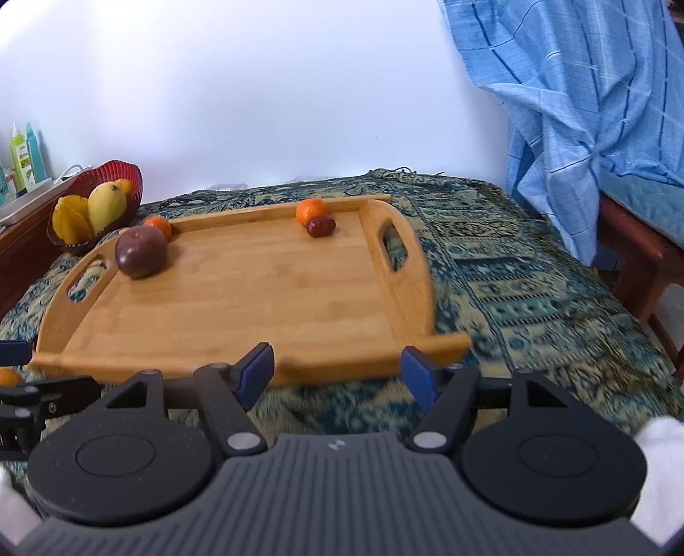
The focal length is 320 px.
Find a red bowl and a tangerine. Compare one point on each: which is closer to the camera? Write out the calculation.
Red bowl: pixel (112, 170), depth ≈ 50.7 cm
Tangerine: pixel (310, 209), depth ≈ 34.6 cm
Depths: 34.6 < 50.7
Answer: tangerine
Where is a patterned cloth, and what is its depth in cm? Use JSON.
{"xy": [530, 307], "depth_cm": 24.1}
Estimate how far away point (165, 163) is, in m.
0.627
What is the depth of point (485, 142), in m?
0.621
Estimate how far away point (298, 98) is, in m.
0.576
